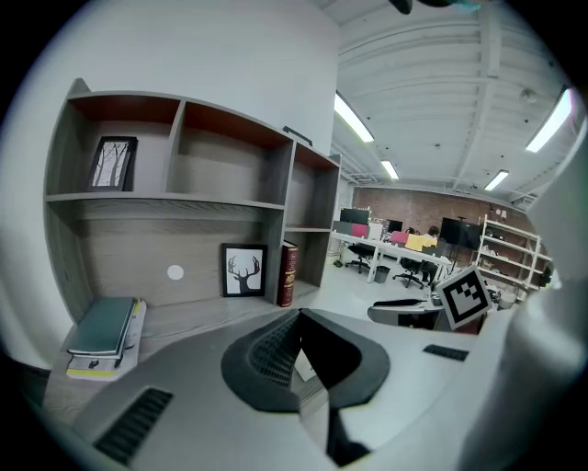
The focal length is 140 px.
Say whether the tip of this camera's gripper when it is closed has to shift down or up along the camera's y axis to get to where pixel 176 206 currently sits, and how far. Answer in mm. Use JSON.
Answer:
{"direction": "up", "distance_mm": 139}

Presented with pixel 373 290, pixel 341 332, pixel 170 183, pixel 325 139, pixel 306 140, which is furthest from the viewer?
pixel 373 290

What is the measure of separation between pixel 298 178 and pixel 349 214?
2.354 m

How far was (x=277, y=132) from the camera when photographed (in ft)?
1.069

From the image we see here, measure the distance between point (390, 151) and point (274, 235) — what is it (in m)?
3.688

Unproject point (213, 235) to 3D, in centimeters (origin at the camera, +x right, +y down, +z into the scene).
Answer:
(-26.1, -0.9, 40.2)

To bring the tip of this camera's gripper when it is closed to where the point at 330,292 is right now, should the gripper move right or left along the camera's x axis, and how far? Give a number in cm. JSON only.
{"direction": "right", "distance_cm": 14.9}

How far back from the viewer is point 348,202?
187.45 inches

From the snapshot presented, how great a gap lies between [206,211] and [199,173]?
113 millimetres

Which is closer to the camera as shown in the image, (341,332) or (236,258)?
(341,332)

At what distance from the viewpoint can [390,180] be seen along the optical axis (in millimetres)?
3996

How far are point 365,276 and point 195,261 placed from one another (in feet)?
9.476

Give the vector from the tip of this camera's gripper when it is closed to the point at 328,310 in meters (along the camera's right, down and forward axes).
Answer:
(0.112, 0.215, 0.361)

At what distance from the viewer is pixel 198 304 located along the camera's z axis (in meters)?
0.379

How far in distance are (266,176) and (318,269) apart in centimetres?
46.0

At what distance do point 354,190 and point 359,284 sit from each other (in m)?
3.858

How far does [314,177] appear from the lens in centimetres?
62.8

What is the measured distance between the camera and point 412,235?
175.6cm

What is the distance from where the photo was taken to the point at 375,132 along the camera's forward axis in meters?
2.076

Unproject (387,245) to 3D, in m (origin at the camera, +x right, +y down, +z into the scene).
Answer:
(1.502, 0.121, 2.039)

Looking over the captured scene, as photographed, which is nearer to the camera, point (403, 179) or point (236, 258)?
point (236, 258)

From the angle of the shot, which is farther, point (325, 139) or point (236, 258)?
point (325, 139)

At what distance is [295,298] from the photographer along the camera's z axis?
20.53 inches

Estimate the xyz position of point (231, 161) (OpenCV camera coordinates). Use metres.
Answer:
(-0.205, -0.242, 0.383)

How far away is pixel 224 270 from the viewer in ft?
1.432

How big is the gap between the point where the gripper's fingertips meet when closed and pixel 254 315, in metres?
0.367

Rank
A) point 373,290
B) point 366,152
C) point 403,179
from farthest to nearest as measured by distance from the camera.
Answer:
point 403,179, point 366,152, point 373,290
